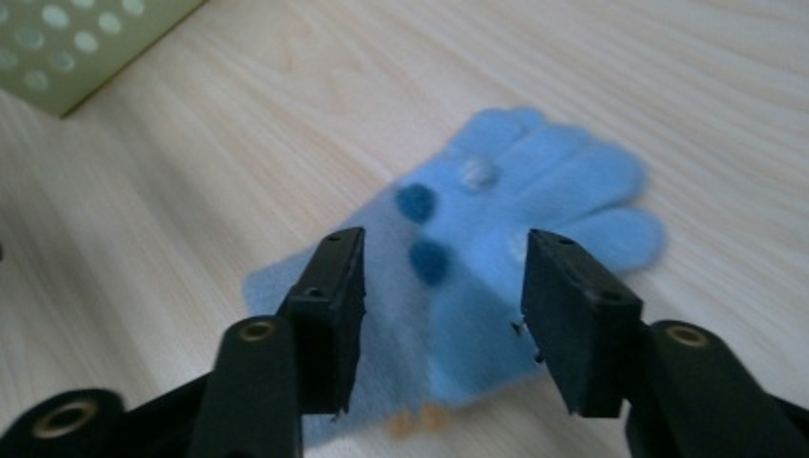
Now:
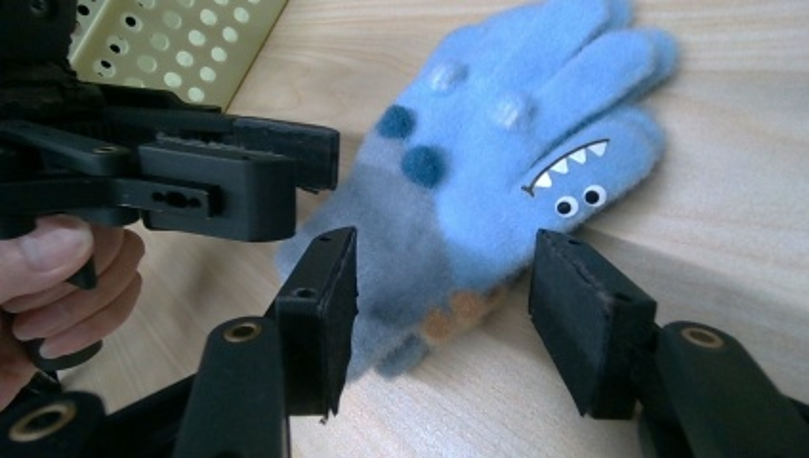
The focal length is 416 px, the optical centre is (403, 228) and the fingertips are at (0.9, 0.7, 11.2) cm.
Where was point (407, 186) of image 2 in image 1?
[409, 275]
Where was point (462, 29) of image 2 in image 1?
[493, 112]
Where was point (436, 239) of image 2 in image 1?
[421, 339]
